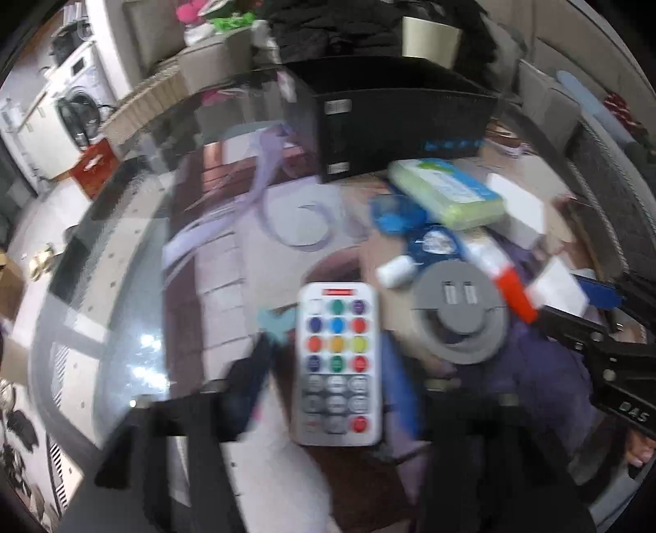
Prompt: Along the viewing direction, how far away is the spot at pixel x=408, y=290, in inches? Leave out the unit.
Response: 5.6

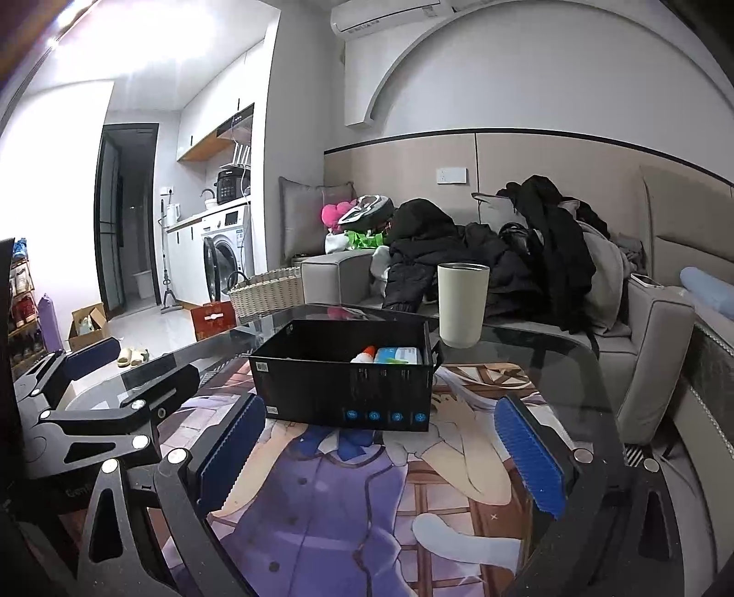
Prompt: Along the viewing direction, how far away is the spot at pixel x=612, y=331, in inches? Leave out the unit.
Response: 25.7

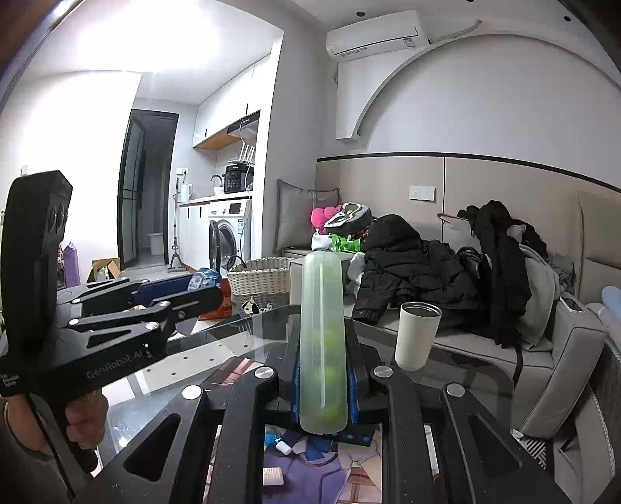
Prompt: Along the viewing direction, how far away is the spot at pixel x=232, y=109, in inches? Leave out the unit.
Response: 76.5

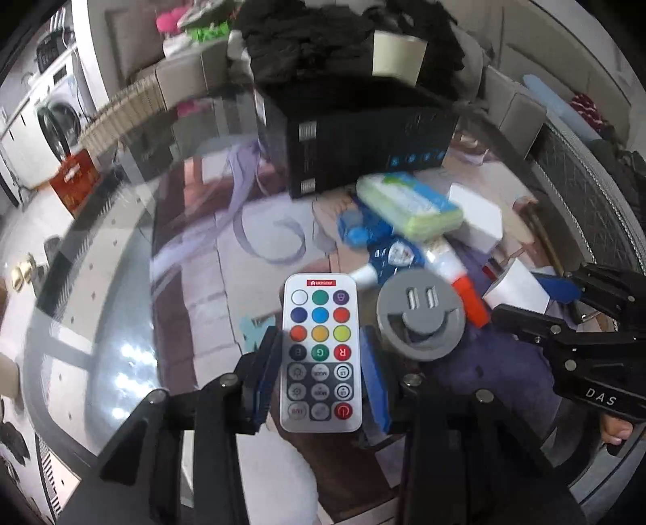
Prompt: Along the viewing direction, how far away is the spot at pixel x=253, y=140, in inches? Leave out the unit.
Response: 10.2

